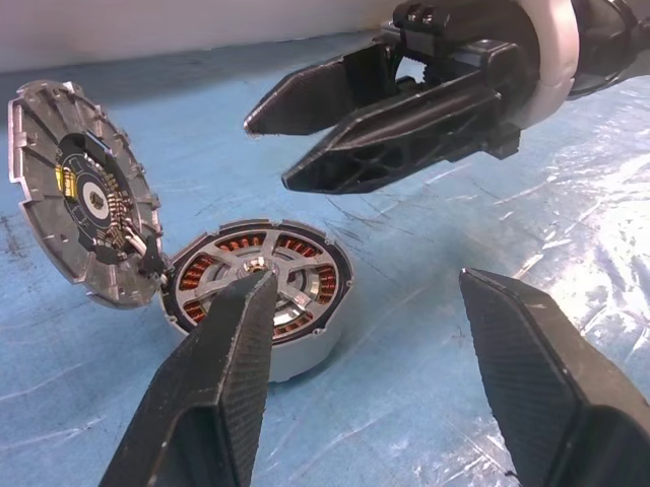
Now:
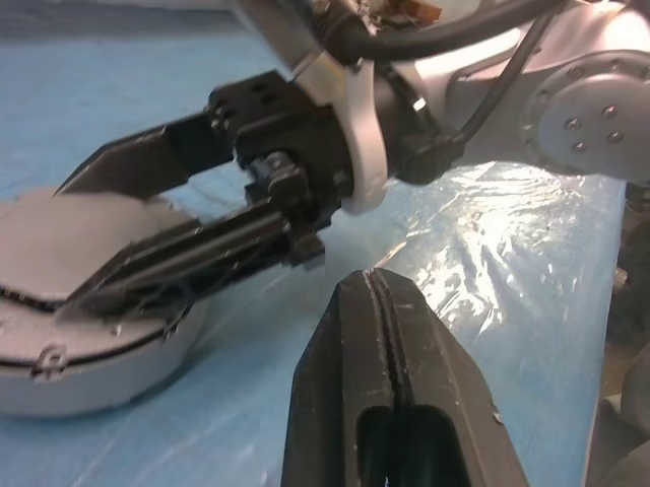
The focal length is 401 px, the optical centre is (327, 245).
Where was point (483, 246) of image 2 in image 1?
[634, 256]
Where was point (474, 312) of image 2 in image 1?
[625, 329]
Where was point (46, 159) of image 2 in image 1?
[217, 189]
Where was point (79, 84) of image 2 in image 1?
[233, 121]
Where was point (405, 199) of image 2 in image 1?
[540, 207]
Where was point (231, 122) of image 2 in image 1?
moved
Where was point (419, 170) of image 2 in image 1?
moved
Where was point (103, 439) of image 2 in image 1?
[286, 422]
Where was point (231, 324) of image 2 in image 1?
[378, 332]
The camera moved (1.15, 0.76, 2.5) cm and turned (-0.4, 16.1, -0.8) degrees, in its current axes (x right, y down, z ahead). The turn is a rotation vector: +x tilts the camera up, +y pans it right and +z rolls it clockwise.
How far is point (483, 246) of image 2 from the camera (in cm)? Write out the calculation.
Same point in image 1: (634, 256)
Lens distortion: small
Corrected for the turn = (634, 256) rotated by (0.4, -16.1, 0.8) degrees = (483, 255)
Parallax in y = 255 − 246 = 9 px, too small to triangulate
Depth ≈ 28.5 cm
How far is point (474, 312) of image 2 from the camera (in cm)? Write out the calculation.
Same point in image 1: (625, 329)
Lens distortion: small
Corrected for the turn = (625, 329) rotated by (0.4, -16.1, 0.8) degrees = (476, 317)
Parallax in y = 317 − 312 = 5 px, too small to triangulate
Depth ≈ 22.8 cm
